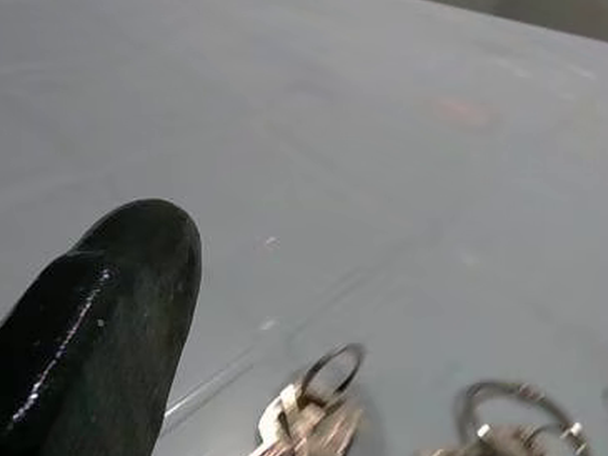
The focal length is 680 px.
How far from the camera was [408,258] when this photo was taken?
0.281m

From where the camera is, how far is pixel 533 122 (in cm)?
48.5

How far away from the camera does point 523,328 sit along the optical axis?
25.6 cm

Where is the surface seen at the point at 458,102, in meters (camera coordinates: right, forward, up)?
(0.114, 0.483, 0.092)

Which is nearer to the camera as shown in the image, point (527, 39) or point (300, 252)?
point (300, 252)

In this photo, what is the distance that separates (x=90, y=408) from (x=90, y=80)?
0.333m

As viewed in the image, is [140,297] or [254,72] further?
[254,72]

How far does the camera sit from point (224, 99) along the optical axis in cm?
38.9

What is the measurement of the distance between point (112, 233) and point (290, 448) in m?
0.117

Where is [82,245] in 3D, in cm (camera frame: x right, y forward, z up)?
(-2.7, 8.7, -0.2)

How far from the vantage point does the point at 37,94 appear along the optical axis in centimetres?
34.4

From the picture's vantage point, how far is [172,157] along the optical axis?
315 millimetres

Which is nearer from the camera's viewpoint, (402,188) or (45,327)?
(45,327)

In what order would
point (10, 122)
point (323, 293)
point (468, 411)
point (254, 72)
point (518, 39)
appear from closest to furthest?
point (468, 411)
point (323, 293)
point (10, 122)
point (254, 72)
point (518, 39)

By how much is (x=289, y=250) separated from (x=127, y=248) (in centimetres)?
18.6

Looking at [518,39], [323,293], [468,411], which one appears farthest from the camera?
[518,39]

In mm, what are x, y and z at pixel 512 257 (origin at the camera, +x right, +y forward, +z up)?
(95, 301, -14)

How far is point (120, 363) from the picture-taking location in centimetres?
7.4

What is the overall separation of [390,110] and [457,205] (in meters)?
0.122

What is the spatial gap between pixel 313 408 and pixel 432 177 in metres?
0.190

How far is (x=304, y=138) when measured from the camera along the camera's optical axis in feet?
1.197

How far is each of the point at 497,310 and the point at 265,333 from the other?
96 mm

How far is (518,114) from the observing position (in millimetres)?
493
